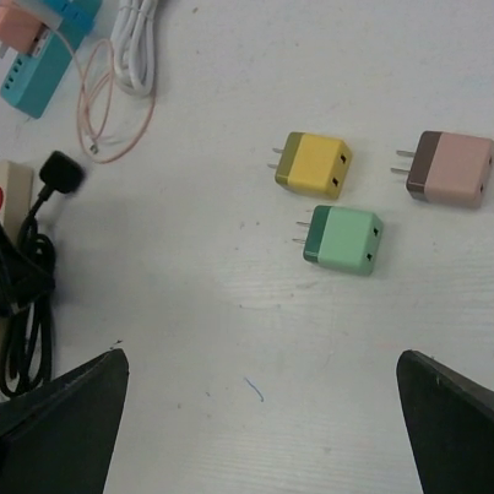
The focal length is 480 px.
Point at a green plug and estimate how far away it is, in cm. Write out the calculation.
Location: (345, 235)
Edge pixels: (307, 231), (378, 247)
Size in the image = sqrt((378 - 307)^2 + (247 - 231)^2) = 73 px
Actual size: about 5.0 cm
Distance from the camera = focal length * actual size / size in the image = 480 * 5.0 / 73 = 32.9 cm
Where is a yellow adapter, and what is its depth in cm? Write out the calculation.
Location: (311, 168)
Edge pixels: (281, 159), (347, 171)
Size in the image = sqrt((347 - 281)^2 + (171 - 159)^2) = 67 px
Actual size: about 4.9 cm
Distance from the camera = focal length * actual size / size in the image = 480 * 4.9 / 67 = 35.1 cm
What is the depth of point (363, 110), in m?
0.359
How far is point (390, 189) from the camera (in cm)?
34.2
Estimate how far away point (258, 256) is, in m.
0.388
